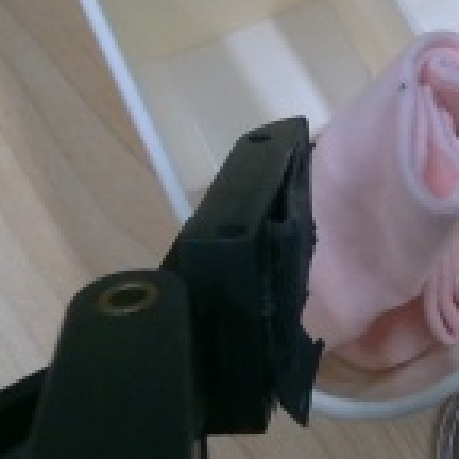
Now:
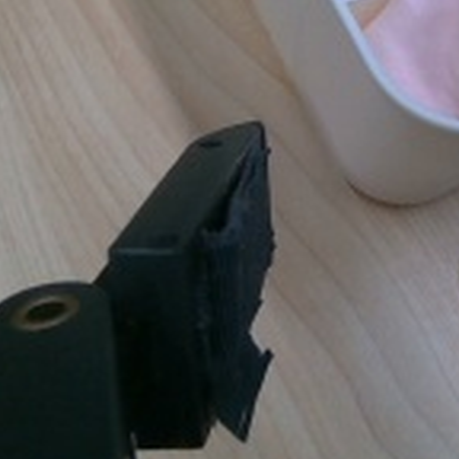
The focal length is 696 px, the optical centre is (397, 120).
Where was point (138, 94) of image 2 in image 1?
[34, 256]
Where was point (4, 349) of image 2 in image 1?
on the gripper
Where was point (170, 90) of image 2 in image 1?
[72, 247]
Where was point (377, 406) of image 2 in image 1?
out of view
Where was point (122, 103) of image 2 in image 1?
[15, 270]
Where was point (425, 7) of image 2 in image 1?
[348, 172]
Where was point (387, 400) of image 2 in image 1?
out of view
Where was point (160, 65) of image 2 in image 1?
[61, 215]
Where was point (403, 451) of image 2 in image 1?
out of view
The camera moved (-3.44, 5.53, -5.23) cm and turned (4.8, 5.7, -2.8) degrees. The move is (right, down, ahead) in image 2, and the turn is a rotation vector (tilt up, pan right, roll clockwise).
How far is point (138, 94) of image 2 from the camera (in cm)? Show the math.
Same point in image 1: (34, 256)
Lens distortion: small
Corrected for the turn = (34, 256) rotated by (-4.8, -5.7, 2.8) degrees = (-76, 307)
Parallax in x = -76 - 138 = -214 px
Pixels from centre = -76 - 397 = -473 px
Depth = (focal length · move right - pixels from centre · move ahead) / parallax = (696 · (-3.44) - (-473) · (-5.23)) / (-214) = (-2394.24 - 2473.79) / (-214) = -4868.03 / (-214) = 22.7 cm
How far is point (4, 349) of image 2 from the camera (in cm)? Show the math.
Same point in image 1: it moves with the camera, so can't triangulate
Depth by eye ≈ 6.0 cm
